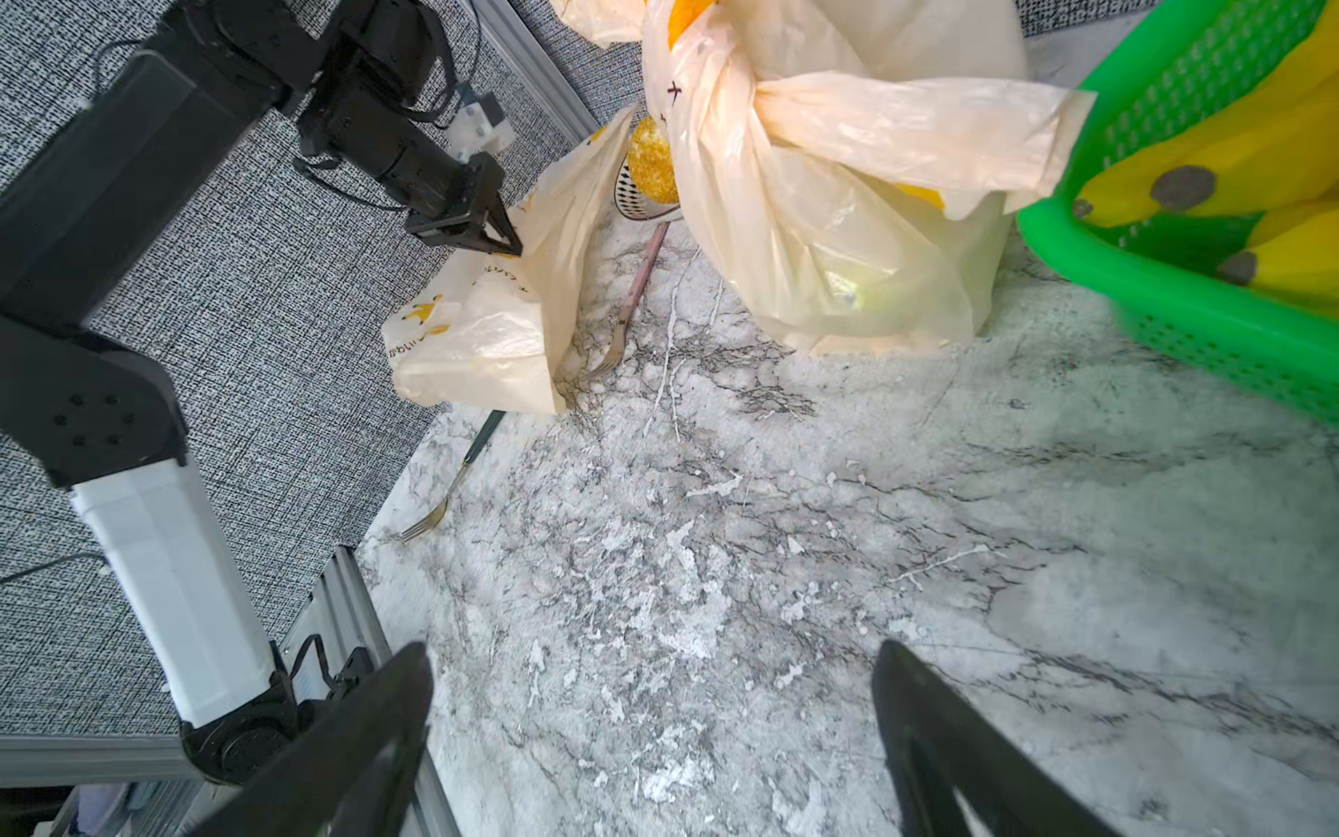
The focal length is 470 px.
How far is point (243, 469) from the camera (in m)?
0.633
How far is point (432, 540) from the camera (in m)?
0.568
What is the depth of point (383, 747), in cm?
8.1
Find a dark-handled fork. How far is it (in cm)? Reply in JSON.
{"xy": [429, 521], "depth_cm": 58.7}
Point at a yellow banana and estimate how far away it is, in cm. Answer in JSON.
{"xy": [1113, 201], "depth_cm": 18.8}
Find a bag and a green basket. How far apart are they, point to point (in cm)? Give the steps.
Bag: pixel (853, 176), depth: about 20.0 cm
Green basket: pixel (1206, 47), depth: about 20.7 cm
Difference in the image plane: about 17.0 cm
Depth difference = 20.7 - 20.0 = 0.7 cm
Straight-line distance = sqrt(difference in the image plane^2 + depth difference^2) = sqrt(17.0^2 + 0.7^2) = 17.0 cm
